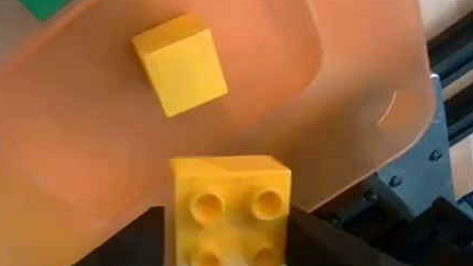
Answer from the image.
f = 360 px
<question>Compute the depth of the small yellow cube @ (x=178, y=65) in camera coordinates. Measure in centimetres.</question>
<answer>14.3cm.</answer>
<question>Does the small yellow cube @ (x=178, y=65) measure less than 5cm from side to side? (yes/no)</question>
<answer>Yes.</answer>
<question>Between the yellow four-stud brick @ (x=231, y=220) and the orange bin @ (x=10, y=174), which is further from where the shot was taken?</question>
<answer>The orange bin.</answer>
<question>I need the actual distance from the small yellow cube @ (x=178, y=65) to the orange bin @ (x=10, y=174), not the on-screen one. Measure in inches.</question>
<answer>4.5in.</answer>
